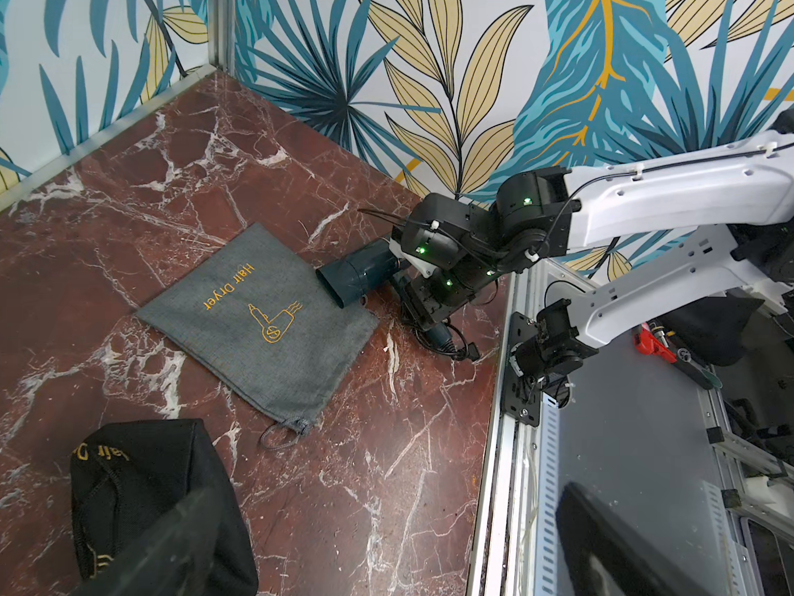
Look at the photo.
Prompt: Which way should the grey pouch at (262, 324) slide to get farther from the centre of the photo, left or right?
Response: Left

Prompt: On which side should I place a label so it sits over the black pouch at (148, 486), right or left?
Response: Left

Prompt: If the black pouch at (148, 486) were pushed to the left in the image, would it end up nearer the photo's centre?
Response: No

